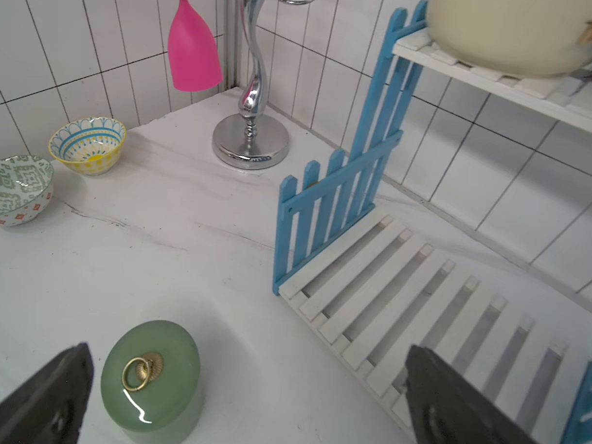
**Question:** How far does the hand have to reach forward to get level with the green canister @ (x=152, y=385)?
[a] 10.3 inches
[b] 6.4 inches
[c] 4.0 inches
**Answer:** c

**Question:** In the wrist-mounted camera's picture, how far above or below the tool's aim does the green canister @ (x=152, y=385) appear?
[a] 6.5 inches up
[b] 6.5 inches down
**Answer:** b

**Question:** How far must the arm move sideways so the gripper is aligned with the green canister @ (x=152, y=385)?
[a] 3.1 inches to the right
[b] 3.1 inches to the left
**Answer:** b

